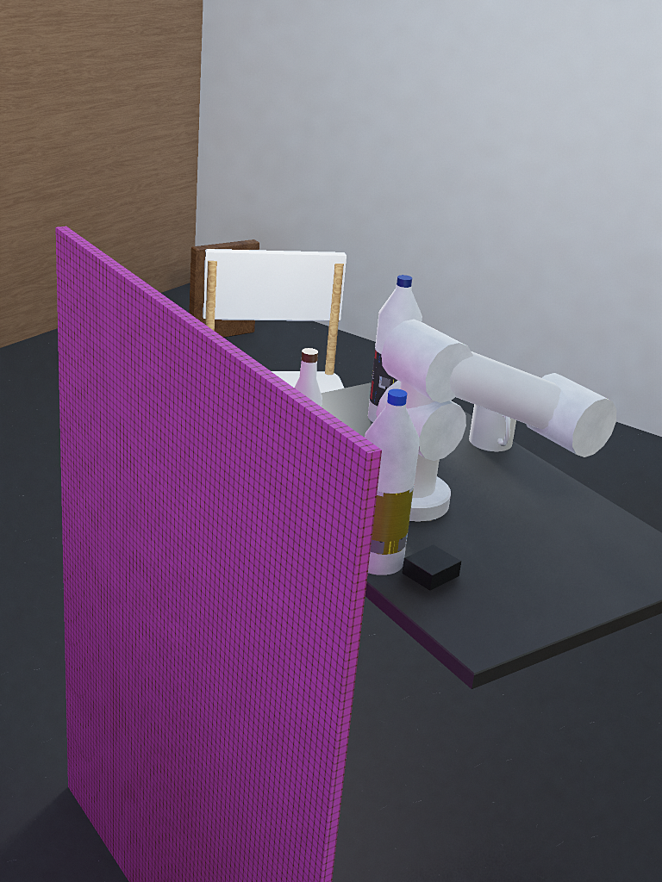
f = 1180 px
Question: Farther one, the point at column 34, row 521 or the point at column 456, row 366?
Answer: the point at column 34, row 521

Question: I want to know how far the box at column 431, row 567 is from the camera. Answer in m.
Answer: 1.92 m

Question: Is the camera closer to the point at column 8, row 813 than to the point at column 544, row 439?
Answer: yes

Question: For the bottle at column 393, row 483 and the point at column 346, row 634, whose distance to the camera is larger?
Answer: the bottle at column 393, row 483

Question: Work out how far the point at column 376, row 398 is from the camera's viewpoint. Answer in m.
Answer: 2.44 m

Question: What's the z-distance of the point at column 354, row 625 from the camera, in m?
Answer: 1.52 m

